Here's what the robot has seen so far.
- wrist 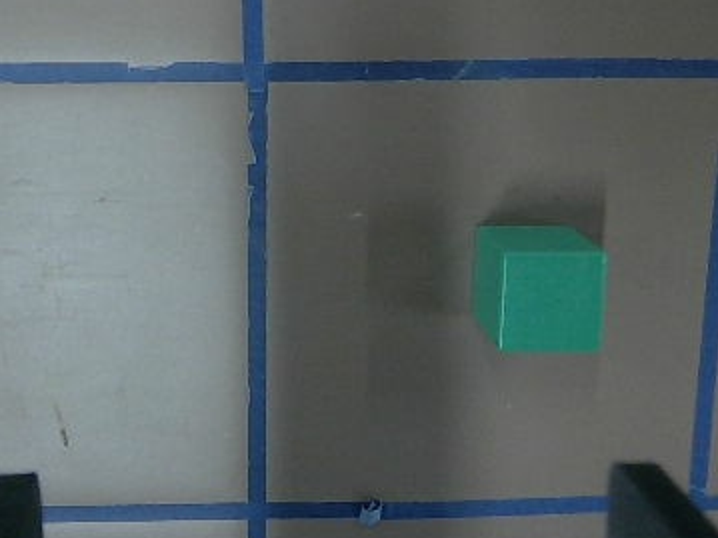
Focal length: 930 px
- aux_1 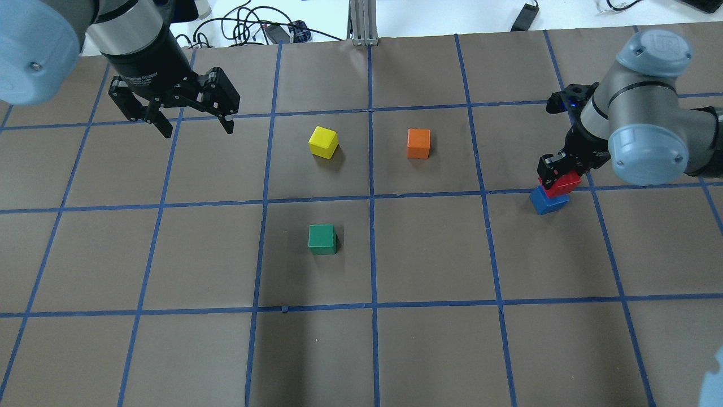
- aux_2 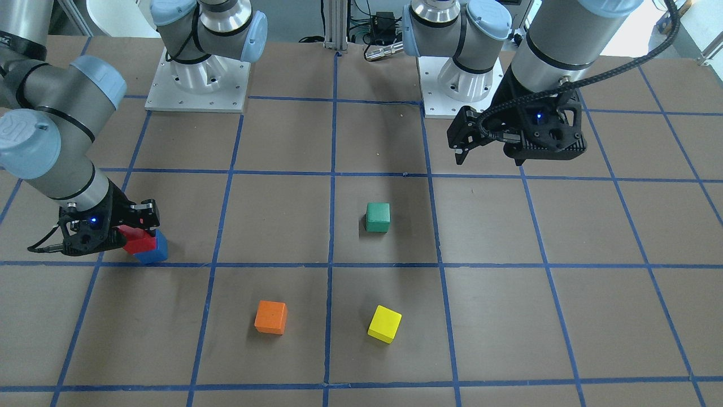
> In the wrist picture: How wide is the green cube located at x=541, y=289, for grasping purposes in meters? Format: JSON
{"value_m": 0.065}
